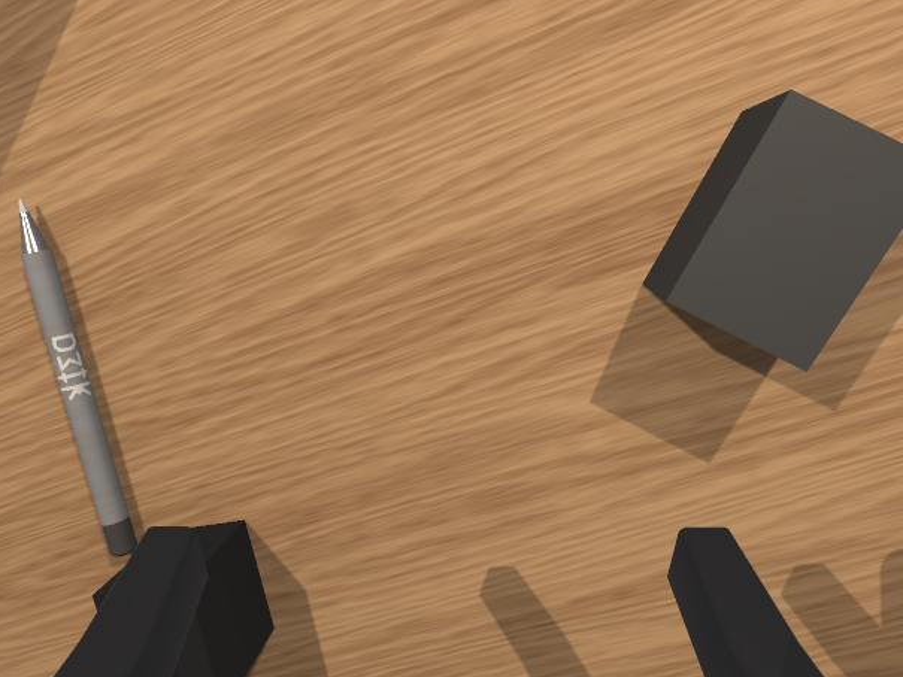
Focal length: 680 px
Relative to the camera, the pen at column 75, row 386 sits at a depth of 8 inches.
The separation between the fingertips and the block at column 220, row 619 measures 4 inches.
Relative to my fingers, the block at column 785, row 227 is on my right.
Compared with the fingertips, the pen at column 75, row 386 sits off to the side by 4 inches left.
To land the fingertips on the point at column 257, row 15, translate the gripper 2 inches left, 3 inches up and 5 inches forward.
